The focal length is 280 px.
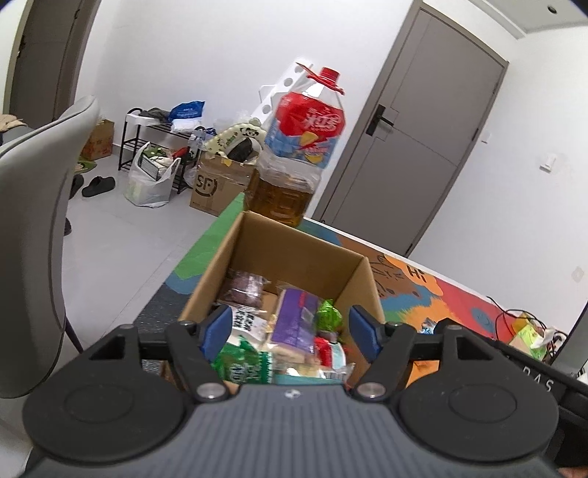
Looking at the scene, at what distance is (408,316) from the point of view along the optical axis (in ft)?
1.396

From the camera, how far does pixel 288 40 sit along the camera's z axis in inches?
57.26

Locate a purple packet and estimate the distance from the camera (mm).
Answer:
(294, 320), 261 mm

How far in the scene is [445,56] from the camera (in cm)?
133.5

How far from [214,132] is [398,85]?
1257mm

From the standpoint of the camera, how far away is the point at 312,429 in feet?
0.155

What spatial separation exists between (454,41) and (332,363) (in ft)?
7.109

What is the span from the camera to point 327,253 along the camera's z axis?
31.1 centimetres

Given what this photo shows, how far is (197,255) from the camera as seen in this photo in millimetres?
354

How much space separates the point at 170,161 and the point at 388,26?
1.718m

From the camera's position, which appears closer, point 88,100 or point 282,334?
point 282,334

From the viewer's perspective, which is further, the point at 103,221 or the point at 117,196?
the point at 117,196

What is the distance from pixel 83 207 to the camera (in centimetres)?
133.7

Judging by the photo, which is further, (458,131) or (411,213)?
(411,213)

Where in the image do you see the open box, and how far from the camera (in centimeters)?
(294, 254), 31.5 centimeters

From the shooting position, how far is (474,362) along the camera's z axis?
0.202 ft

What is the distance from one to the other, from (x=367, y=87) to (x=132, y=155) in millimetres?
1899

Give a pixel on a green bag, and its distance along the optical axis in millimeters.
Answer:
[245, 362], 185 millimeters

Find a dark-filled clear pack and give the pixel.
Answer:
(245, 289)

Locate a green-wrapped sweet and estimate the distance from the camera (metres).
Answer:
(327,313), 0.278 metres

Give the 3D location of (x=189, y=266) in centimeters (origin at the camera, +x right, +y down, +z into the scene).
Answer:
(-13.0, 2.7, 33.1)

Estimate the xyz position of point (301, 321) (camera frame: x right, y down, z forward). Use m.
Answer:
(0.010, 0.074, 0.262)
